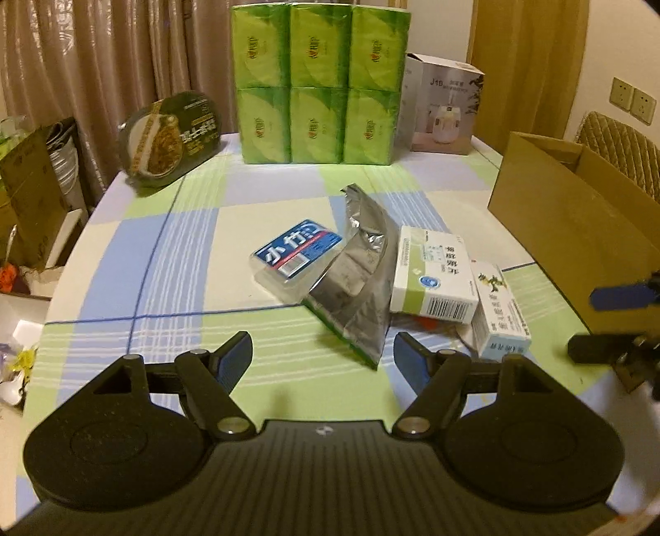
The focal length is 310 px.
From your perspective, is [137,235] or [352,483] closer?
[352,483]

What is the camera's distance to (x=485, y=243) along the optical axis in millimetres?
356

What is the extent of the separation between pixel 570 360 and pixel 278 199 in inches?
15.84

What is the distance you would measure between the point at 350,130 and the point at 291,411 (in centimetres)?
40.2

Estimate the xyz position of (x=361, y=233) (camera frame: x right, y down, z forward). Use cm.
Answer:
(3.1, -2.4, 25.4)

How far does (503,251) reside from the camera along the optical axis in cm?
34.5

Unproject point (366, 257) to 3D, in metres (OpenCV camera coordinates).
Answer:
(0.033, -0.004, 0.242)

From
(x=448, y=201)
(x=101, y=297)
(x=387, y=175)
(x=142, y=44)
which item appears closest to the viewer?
(x=101, y=297)

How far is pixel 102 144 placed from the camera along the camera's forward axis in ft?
3.666

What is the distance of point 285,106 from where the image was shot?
0.414 metres

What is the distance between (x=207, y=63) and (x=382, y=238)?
128.4 cm

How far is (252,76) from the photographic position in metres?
0.376

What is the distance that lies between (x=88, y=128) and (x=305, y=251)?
4.763ft

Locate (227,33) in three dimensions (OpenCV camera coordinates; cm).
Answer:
(-42.7, -101.2, 103.1)

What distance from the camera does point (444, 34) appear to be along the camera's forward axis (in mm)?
602

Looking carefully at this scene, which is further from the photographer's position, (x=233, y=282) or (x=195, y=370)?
(x=233, y=282)

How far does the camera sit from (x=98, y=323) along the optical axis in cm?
24.0

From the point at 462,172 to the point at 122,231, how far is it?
0.551 metres

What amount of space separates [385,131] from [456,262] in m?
0.277

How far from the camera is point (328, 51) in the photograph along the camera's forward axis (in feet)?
1.169

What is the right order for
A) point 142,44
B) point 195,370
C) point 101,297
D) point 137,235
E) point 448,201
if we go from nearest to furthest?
point 195,370
point 101,297
point 137,235
point 448,201
point 142,44

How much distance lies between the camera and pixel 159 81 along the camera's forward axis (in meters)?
1.027

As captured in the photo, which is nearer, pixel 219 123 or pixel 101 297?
pixel 101 297
